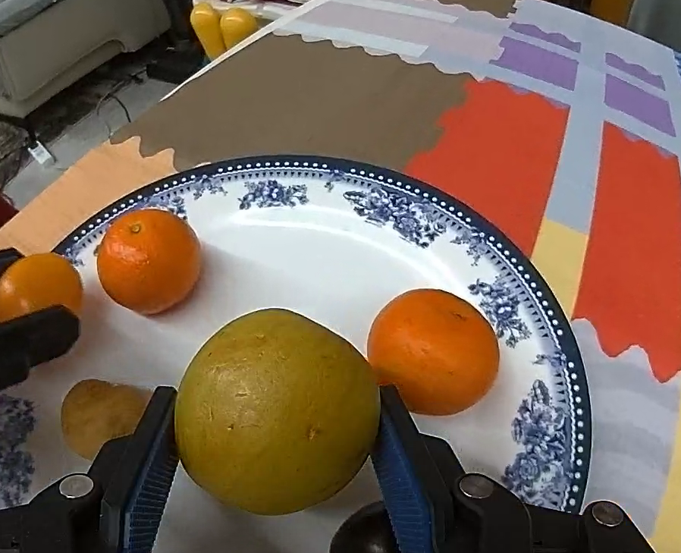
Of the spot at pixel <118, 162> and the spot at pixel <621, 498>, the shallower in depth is the spot at pixel <621, 498>.
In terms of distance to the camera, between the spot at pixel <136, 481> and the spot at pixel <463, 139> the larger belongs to the spot at pixel <463, 139>.
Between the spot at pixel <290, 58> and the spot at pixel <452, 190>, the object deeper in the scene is the spot at pixel <290, 58>.
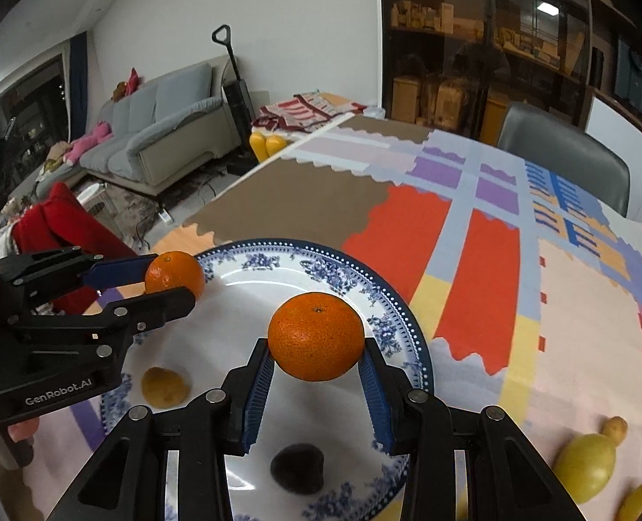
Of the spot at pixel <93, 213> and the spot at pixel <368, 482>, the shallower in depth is the spot at pixel <368, 482>.
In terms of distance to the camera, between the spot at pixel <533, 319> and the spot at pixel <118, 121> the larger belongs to the spot at pixel <118, 121>.
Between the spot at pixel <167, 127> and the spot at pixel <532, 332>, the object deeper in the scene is the spot at pixel <167, 127>.
